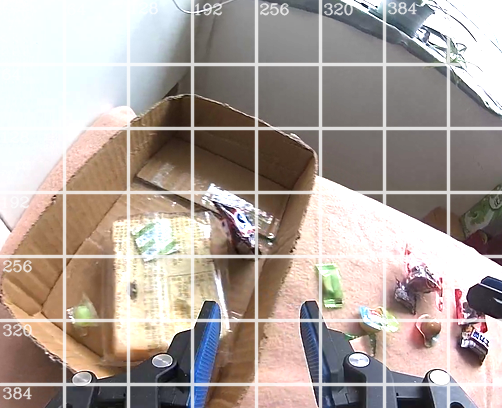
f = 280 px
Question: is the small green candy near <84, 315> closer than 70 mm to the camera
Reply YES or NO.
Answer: NO

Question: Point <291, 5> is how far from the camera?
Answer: approx. 502 mm

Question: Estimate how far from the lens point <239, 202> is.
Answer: approx. 277 mm

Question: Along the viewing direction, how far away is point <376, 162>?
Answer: approx. 796 mm

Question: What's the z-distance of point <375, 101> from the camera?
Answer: approx. 645 mm

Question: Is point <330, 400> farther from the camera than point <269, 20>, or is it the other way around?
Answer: point <269, 20>

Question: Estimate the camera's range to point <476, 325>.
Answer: approx. 267 mm

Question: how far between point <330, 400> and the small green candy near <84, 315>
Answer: approx. 182 mm

